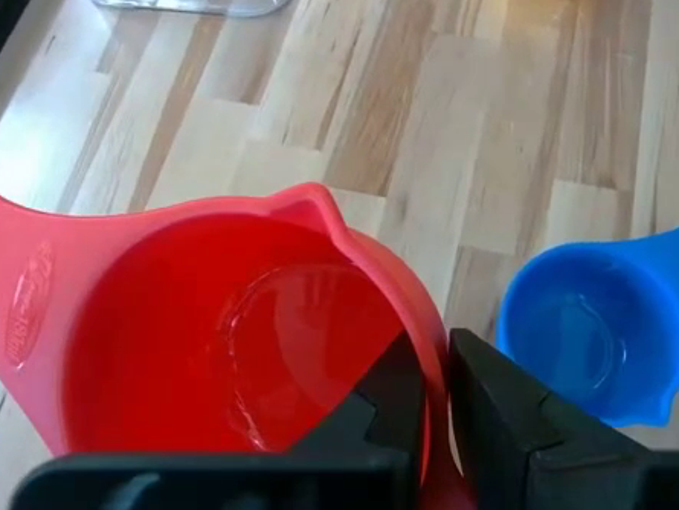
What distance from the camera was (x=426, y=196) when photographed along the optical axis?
0.272 meters

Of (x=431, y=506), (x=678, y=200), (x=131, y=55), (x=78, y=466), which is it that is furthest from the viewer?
(x=131, y=55)

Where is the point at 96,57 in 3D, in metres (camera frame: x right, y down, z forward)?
(-0.156, -0.128, 0.341)

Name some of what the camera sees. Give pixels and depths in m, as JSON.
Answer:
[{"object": "red cup", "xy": [209, 347], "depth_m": 0.129}]

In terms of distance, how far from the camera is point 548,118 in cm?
27.6

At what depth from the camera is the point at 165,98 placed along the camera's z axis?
0.322 m

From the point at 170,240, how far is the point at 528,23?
284mm

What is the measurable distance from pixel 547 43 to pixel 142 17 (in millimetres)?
264

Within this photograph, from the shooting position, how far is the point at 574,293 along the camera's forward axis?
0.230 m

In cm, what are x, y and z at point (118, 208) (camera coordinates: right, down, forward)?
(-12.6, -2.7, 30.0)

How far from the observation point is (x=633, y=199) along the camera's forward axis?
0.828 ft

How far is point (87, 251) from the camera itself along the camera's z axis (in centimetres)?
10.9

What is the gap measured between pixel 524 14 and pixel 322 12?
12.9 cm

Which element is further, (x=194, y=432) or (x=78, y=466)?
(x=194, y=432)

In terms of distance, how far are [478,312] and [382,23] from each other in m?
0.195

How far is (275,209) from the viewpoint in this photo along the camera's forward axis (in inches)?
3.95

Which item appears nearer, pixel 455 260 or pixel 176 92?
pixel 455 260

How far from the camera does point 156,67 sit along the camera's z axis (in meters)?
0.331
